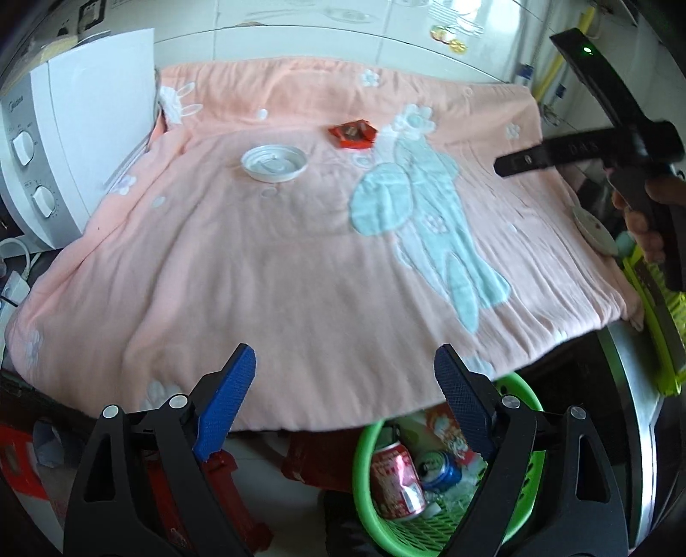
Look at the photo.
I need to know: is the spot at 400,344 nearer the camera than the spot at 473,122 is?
Yes
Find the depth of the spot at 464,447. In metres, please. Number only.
0.268
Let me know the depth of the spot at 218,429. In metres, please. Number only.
0.071
